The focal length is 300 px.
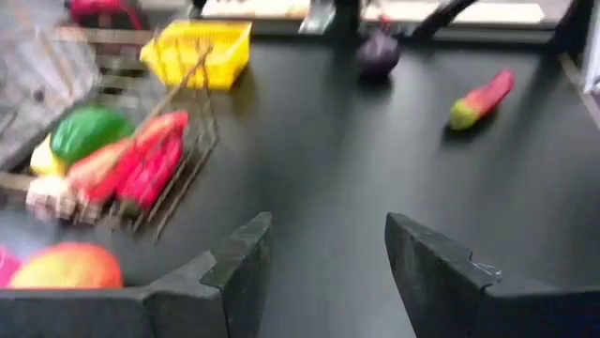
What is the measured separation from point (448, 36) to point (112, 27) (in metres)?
2.745

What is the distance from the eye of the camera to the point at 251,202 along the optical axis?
0.340 metres

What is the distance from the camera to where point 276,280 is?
10.97 inches

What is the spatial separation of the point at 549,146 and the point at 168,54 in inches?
21.58

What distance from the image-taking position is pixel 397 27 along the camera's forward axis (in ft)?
1.799

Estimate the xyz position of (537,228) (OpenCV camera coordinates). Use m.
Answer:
(0.228, 0.055, 0.291)

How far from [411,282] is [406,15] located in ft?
2.024

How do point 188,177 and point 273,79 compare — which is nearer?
point 188,177

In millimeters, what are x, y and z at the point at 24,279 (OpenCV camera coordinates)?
(-206, 79, 223)

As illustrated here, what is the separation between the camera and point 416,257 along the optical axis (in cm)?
8.1

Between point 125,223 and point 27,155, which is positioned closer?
point 125,223

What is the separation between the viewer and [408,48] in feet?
1.739

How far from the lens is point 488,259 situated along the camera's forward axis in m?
0.276

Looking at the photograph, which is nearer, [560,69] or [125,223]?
[125,223]

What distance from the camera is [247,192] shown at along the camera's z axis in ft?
1.144

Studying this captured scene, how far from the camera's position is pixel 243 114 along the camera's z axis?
1.466 feet

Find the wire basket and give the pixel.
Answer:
[113, 160]

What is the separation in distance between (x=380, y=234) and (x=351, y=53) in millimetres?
356
